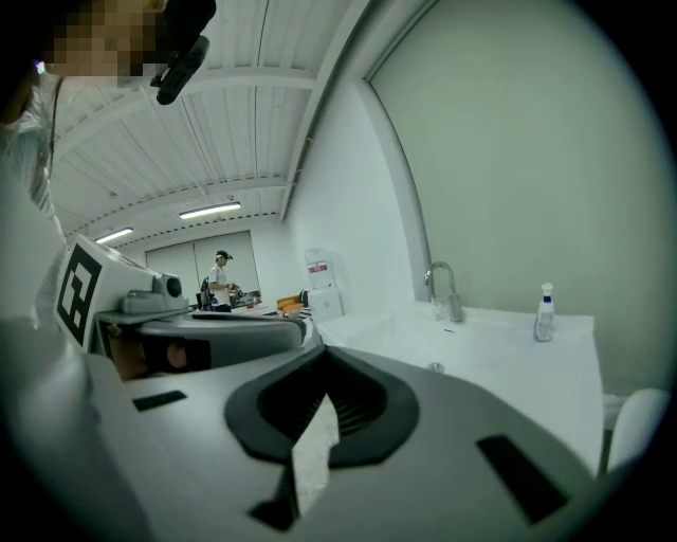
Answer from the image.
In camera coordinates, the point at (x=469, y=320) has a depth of four hundred ninety-five millimetres.
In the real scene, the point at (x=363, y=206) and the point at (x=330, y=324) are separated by eight hundred fifteen millimetres, point to point.
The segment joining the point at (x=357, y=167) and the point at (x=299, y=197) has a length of one thousand seven hundred thirty-five millimetres.
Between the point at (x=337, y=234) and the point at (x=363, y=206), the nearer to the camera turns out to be the point at (x=363, y=206).
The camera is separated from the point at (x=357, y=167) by one thousand forty-five millimetres.
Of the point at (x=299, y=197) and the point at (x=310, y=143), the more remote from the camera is the point at (x=299, y=197).
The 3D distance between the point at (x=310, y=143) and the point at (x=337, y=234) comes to one thousand three hundred sixty-seven millimetres.
